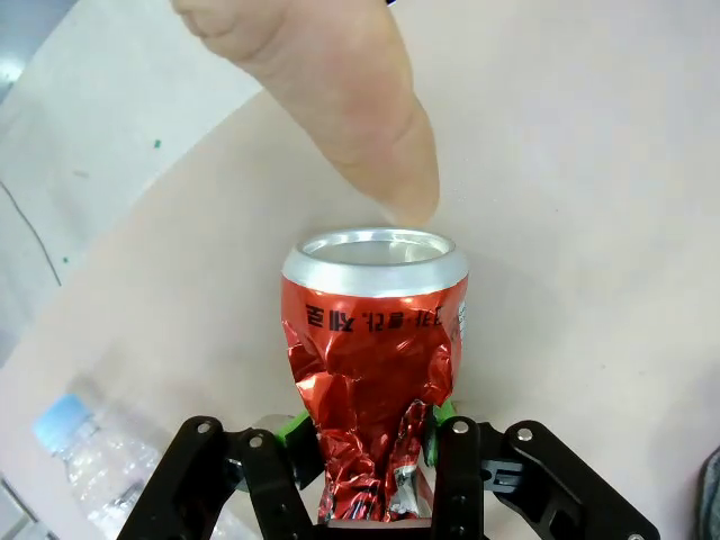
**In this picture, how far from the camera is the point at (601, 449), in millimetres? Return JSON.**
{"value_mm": 162}

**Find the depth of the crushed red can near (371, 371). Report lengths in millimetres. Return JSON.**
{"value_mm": 108}

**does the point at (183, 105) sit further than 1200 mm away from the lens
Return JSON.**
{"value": false}

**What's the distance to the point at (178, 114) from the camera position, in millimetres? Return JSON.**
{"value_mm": 942}

